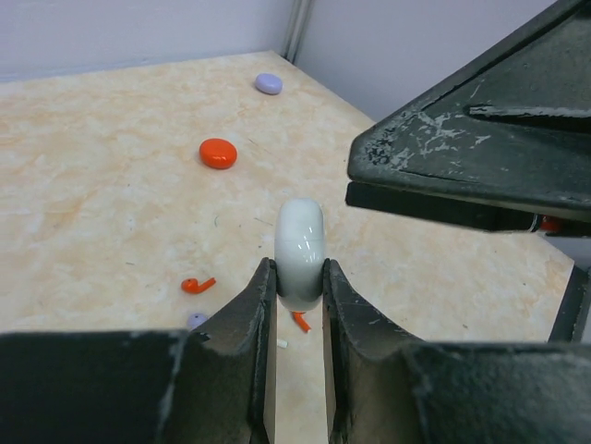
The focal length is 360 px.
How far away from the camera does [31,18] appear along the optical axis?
456mm

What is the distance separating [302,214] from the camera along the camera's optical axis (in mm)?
141

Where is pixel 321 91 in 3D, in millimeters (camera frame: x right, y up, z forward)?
(43, 262, 720)

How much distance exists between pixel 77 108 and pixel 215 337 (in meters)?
0.515

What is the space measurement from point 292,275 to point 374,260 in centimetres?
31.8

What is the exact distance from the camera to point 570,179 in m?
0.088

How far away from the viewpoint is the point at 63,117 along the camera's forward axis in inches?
17.85

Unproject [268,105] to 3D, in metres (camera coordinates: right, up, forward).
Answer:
(-0.055, 0.200, 0.619)

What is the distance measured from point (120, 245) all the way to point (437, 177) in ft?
1.100

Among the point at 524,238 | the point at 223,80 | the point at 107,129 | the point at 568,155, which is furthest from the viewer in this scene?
the point at 223,80

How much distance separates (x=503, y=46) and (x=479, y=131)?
0.022 m

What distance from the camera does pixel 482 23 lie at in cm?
56.2

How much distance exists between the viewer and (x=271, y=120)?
58.8cm

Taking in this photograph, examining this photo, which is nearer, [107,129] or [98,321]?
[98,321]

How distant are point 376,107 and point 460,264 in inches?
15.61

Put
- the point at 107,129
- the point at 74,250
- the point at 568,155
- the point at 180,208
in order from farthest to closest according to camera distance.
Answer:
the point at 107,129 > the point at 180,208 > the point at 74,250 > the point at 568,155

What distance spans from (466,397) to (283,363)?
30.4cm

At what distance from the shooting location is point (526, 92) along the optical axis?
92 mm

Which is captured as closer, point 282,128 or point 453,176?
point 453,176

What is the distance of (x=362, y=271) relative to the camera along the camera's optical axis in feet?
1.377

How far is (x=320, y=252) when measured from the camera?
0.451 feet

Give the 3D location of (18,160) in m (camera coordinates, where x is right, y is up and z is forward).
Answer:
(-0.306, 0.067, 0.387)

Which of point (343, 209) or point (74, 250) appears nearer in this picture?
point (74, 250)
